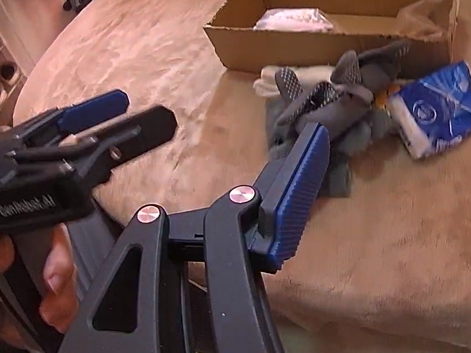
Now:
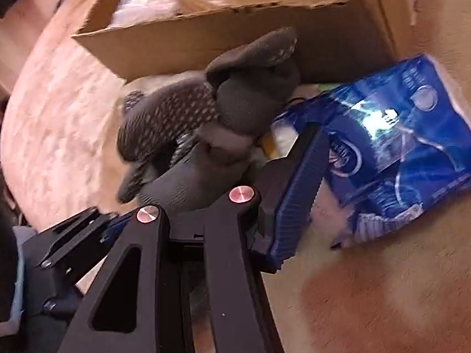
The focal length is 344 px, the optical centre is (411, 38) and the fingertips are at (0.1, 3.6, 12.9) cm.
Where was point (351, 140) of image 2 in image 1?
[431, 104]
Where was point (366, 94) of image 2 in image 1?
[439, 83]
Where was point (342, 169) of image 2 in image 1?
[426, 119]
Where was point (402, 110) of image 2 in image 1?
[453, 91]
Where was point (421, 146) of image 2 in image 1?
[461, 109]
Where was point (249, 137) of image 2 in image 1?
[372, 96]
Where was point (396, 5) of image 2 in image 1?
[451, 46]
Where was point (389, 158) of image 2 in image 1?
[449, 114]
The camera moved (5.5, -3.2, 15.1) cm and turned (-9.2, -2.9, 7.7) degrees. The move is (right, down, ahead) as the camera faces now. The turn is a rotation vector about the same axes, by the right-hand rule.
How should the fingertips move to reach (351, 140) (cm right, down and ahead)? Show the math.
Same point in image 1: (431, 104)
Lens distortion: small
Without the rotation = (431, 104) rotated by (9.2, 2.9, -7.7) degrees = (453, 44)
Shift in x = 453 − 351 = 102 px
Pixels from centre = 453 − 411 = 42 px
Depth = (focal length × move right − pixels from centre × move ahead) ÷ shift = (344 × 5.5 − 42 × 15.1) ÷ 102 = (1892 − 634.2) ÷ 102 = 1257.8 ÷ 102 = 12.3 cm
Right of the camera ≈ -2.3 cm
Down from the camera ≈ 3.8 cm
From the fingertips = (right, down, depth) − fingertips = (-2.3, 3.8, 12.3) − (0.1, 3.6, 12.9) = (-2.4, 0.2, -0.6) cm
Would the fingertips close on that exact spot? maybe
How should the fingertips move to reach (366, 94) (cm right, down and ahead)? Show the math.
Same point in image 1: (439, 83)
Lens distortion: small
Without the rotation = (439, 83) rotated by (9.2, 2.9, -7.7) degrees = (458, 22)
Shift in x = 458 − 366 = 92 px
Pixels from centre = 458 − 411 = 47 px
Depth = (focal length × move right − pixels from centre × move ahead) ÷ shift = (344 × 5.5 − 47 × 15.1) ÷ 92 = (1892 − 709.7) ÷ 92 = 1182.3 ÷ 92 = 12.9 cm
Right of the camera = (x − centre x) × depth ÷ focal length = (366 − 411) × 12.9 ÷ 344 = -1.7 cm
Down from the camera = (y − centre y) × depth ÷ focal length = (94 − 38) × 12.9 ÷ 344 = 2.1 cm
From the fingertips = (right, down, depth) − fingertips = (-1.7, 2.1, 12.9) − (0.1, 3.6, 12.9) = (-1.8, -1.5, 0.0) cm
Would the fingertips close on that exact spot? maybe
